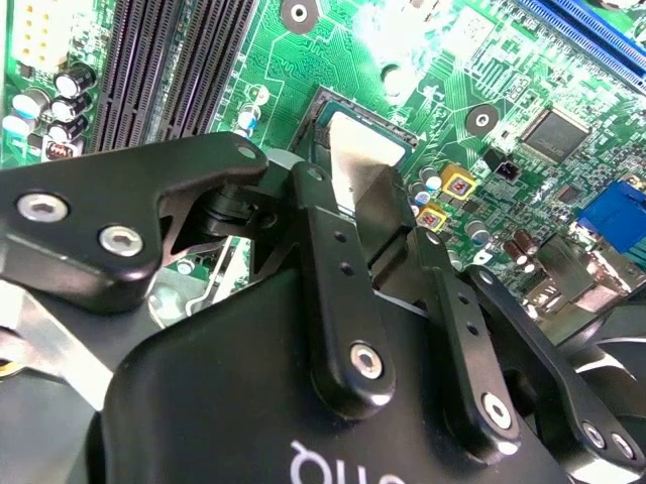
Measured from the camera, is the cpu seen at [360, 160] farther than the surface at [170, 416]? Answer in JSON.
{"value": true}
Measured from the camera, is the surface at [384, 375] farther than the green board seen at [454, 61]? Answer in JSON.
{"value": false}
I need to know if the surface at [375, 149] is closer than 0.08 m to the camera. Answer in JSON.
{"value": false}
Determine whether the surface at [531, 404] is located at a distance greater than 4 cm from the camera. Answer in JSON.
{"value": true}
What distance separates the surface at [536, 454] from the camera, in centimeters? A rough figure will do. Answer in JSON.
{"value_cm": 8}
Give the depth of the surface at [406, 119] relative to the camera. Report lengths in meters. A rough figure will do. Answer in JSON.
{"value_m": 0.15}
